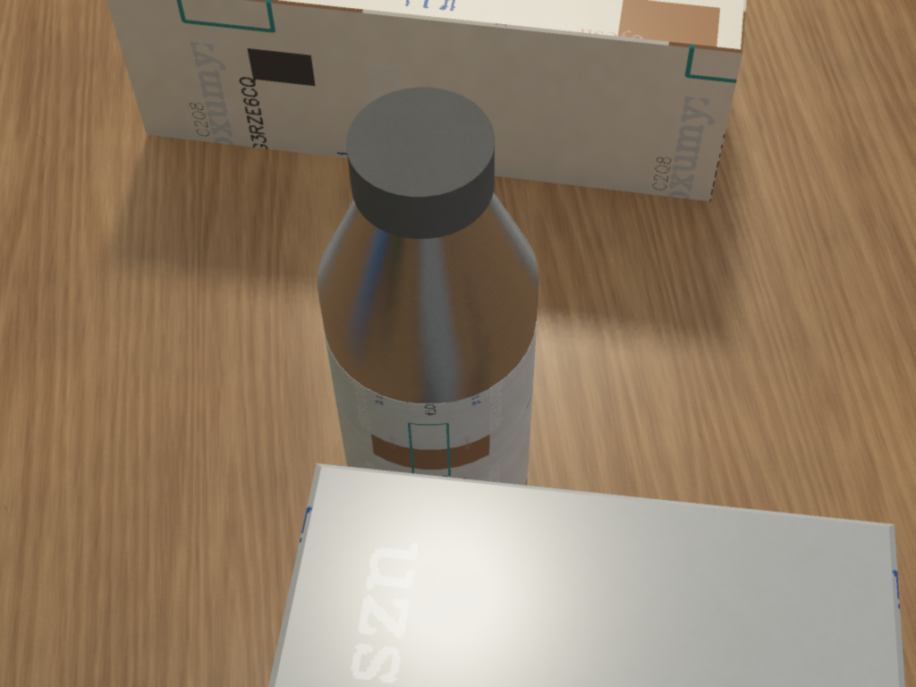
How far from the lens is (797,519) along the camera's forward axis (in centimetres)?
14.0

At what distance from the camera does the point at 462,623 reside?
0.134m

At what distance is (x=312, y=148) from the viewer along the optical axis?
46.0cm

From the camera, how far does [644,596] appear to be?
0.444 feet

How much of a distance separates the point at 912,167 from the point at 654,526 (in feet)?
1.158

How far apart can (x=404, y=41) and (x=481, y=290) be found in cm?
15.4

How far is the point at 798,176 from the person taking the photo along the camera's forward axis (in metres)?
0.454

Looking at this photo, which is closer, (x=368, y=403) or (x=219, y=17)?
(x=368, y=403)

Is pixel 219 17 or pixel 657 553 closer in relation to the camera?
pixel 657 553

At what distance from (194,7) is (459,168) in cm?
18.8

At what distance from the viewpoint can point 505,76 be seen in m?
0.416

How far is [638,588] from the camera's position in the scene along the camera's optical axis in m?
0.136

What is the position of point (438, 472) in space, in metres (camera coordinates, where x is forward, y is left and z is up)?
(0.327, 0.005, -0.032)

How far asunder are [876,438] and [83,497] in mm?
235

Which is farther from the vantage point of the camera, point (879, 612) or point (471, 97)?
point (471, 97)

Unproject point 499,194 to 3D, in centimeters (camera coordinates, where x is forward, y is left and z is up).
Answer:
(45.2, -1.4, 5.1)

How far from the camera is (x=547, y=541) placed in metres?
0.139
